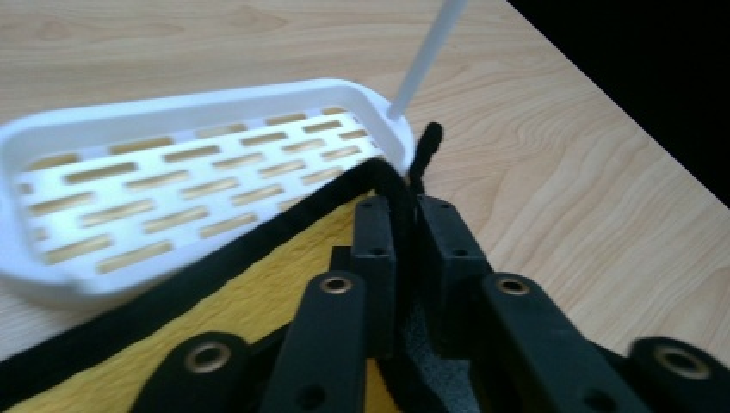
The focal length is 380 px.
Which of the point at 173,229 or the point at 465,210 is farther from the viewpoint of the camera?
the point at 465,210

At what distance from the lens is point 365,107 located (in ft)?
0.628

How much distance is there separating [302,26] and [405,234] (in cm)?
20.4

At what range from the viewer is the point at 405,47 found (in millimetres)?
282

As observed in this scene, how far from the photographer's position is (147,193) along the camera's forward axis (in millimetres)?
135

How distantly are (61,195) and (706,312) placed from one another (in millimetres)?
342

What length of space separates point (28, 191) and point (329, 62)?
0.170 metres

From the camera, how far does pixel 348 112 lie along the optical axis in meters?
0.198

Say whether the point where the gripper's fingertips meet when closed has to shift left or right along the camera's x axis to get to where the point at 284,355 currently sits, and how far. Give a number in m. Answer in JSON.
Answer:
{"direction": "left", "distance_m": 0.022}

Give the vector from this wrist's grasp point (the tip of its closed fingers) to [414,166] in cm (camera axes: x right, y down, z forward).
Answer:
(1.4, -2.2, 7.1)

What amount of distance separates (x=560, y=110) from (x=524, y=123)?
0.057 metres

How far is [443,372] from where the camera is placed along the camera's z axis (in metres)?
0.084

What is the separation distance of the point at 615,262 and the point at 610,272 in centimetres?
1.2

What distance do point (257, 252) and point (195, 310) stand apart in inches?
1.08

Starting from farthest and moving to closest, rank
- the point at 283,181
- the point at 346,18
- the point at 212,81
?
the point at 346,18, the point at 212,81, the point at 283,181

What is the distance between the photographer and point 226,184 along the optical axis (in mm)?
149

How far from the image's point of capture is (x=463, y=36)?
1.075ft

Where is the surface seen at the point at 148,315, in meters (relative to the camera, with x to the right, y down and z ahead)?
(-0.058, 0.029, 0.100)

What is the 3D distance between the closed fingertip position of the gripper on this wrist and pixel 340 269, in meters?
0.033

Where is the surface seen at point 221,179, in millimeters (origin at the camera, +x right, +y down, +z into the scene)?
(-58, -11, 149)

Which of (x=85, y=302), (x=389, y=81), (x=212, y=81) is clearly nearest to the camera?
(x=85, y=302)

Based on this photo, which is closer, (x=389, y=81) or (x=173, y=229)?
(x=173, y=229)

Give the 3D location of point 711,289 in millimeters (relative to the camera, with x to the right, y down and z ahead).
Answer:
(233, 56, 249)

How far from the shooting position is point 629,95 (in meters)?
0.416

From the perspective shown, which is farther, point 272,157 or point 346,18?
point 346,18

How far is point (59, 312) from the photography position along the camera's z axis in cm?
11.7

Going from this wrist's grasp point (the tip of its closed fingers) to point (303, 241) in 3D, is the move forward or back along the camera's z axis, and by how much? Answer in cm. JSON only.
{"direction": "forward", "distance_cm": 2.8}
